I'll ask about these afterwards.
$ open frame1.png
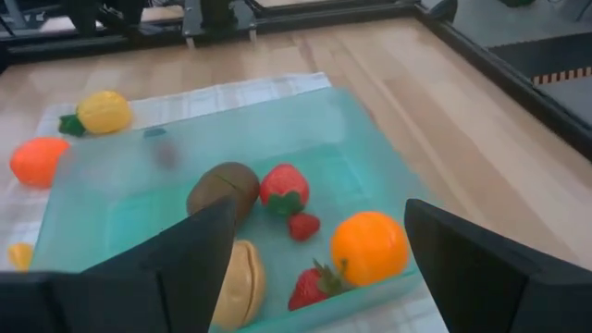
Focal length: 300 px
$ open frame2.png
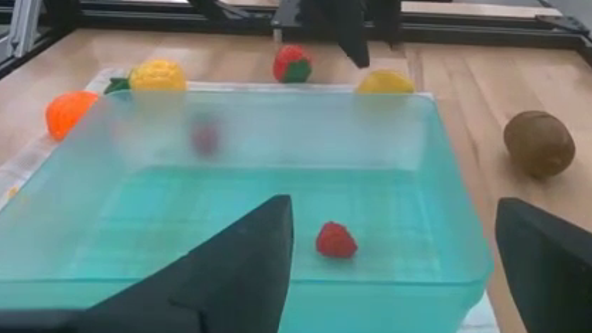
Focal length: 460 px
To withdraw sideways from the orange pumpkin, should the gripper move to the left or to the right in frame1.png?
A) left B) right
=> B) right
